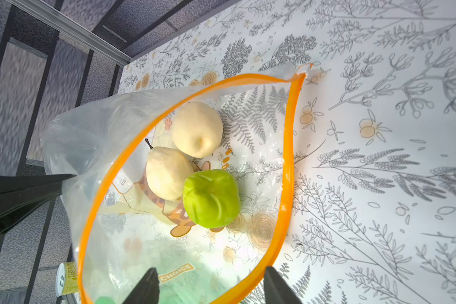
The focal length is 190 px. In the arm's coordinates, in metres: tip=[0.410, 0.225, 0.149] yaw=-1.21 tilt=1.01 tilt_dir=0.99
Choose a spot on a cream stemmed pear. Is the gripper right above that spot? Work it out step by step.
Cream stemmed pear: pixel (165, 172)
Where the gripper would land: (304, 254)
Offset right in the picture ≈ -0.151 m
Offset up in the picture ≈ 0.091 m
Picture right, in the arm's axes = (cos(yaw), sin(yaw)) = (cos(-1.21), sin(-1.21)) = (0.353, -0.936)
Picture up, in the arm's axes = (-sin(yaw), cos(yaw)) = (0.936, 0.353)
Move = offset right × picture right + offset up × picture up = -0.151 × (0.353, -0.936) + 0.091 × (0.936, 0.353) = (0.032, 0.173) m
Goal = tip + move = (0.410, 0.225) + (0.032, 0.173) = (0.442, 0.398) m
Distance to move = √(0.032² + 0.173²) = 0.176 m
Lined up (within 0.02 m)? 0.176 ≥ 0.02, so no
